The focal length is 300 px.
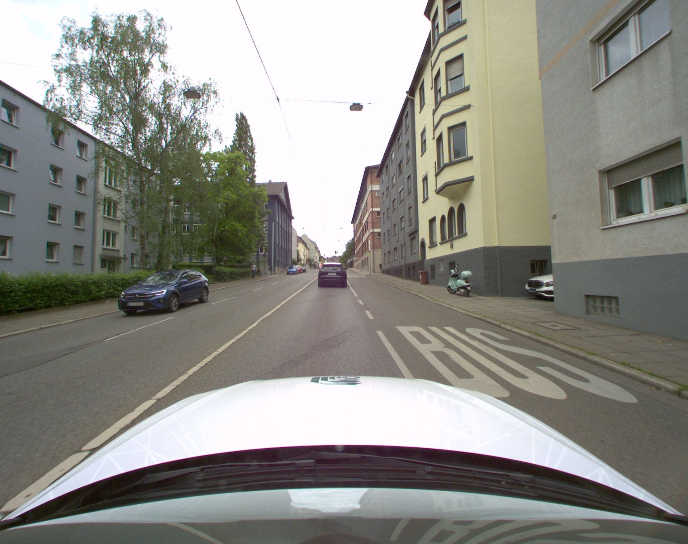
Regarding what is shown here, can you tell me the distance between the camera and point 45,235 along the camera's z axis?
19.8m

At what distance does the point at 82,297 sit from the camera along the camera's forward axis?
12122mm

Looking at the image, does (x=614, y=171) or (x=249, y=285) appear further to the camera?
(x=249, y=285)

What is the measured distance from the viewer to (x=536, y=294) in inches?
468

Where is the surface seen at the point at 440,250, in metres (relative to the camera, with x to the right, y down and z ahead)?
(5.82, -1.32, 18.52)

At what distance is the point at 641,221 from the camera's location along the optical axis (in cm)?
638

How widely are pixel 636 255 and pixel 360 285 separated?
1661 cm

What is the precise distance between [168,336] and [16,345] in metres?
3.21

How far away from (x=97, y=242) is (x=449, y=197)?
1079 inches

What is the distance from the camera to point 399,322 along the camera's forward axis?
318 inches

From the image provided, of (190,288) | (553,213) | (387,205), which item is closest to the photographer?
(553,213)

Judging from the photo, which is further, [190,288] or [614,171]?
[190,288]

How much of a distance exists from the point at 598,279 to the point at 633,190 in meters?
2.06

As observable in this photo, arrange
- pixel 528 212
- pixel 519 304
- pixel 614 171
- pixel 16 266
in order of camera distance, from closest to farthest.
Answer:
pixel 614 171, pixel 519 304, pixel 528 212, pixel 16 266

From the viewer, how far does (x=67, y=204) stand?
70.5 ft

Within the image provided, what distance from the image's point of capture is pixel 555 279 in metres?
8.82

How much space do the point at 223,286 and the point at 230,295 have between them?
749cm

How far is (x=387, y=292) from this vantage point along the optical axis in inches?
675

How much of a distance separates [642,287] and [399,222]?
80.0ft

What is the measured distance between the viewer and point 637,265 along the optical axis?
257 inches

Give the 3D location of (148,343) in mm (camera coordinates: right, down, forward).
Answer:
(-4077, 1461, 6175)

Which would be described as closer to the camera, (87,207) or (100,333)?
(100,333)

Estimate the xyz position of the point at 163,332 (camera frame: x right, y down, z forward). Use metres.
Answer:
(-4.38, 1.45, 7.16)
